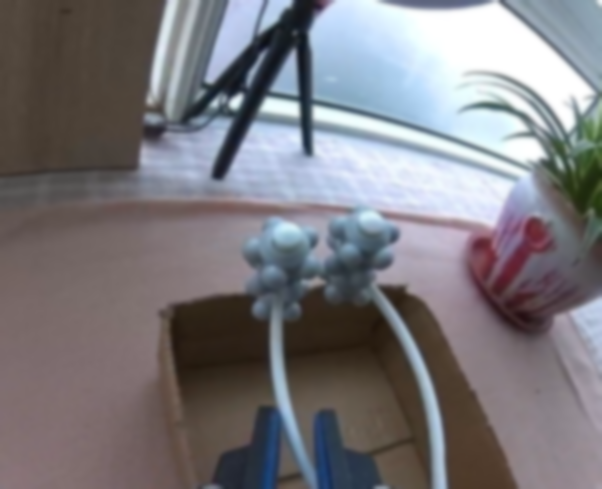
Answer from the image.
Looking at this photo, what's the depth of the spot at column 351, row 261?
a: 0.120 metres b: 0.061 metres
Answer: a
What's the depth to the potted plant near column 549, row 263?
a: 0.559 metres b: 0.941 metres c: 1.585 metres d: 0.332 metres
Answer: d
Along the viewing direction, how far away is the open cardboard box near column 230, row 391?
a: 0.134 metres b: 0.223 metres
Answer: b
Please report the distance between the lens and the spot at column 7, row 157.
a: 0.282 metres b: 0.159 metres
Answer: a
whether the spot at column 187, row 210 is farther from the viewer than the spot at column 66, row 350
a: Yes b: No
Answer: a
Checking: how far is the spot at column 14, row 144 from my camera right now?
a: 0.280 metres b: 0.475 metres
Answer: a
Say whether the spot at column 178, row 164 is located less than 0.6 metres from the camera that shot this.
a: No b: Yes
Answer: b
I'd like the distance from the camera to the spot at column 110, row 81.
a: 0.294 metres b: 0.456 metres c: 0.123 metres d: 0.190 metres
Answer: a
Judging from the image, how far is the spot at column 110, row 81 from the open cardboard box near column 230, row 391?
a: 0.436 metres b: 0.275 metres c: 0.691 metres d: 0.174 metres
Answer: b
